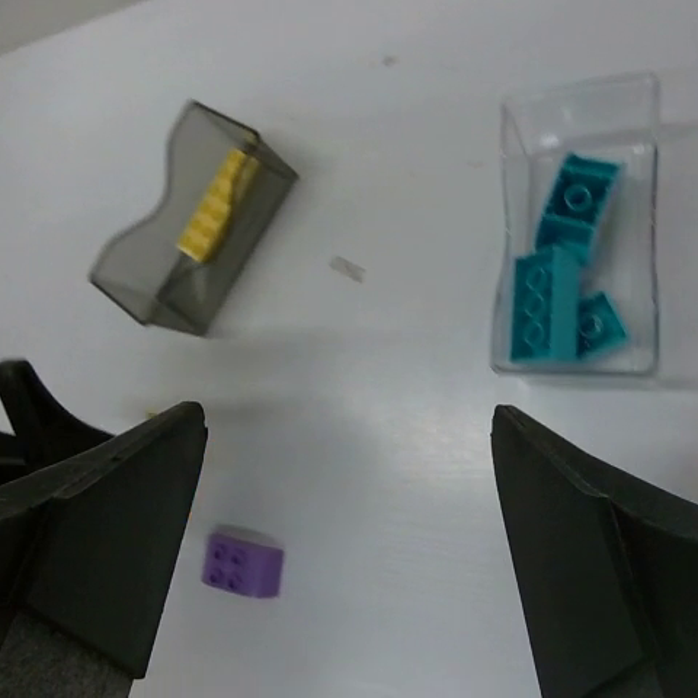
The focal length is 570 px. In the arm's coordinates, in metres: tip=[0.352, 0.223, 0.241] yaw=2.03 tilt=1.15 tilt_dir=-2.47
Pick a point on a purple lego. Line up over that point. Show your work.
Purple lego: at (243, 567)
Spot straight below the gripper: (520, 451)
Gap right in the image ≈ -0.185 m
Gap up in the image ≈ -0.076 m
Image right, in the arm's axes = (cos(yaw), sin(yaw)) = (cos(2.03), sin(2.03)) = (-0.443, 0.896)
Image up, in the arm's axes = (-sin(yaw), cos(yaw)) = (-0.896, -0.443)
Move = gap right × image right + gap up × image up = -0.185 × (-0.443, 0.896) + (-0.076) × (-0.896, -0.443) = (0.150, -0.132) m
Goal = tip + move = (0.352, 0.223) + (0.150, -0.132) = (0.502, 0.091) m
Distance to move = √(0.150² + (-0.132)²) = 0.200 m
Lined up to begin with (within 0.02 m)? 0.200 ≥ 0.02, so no
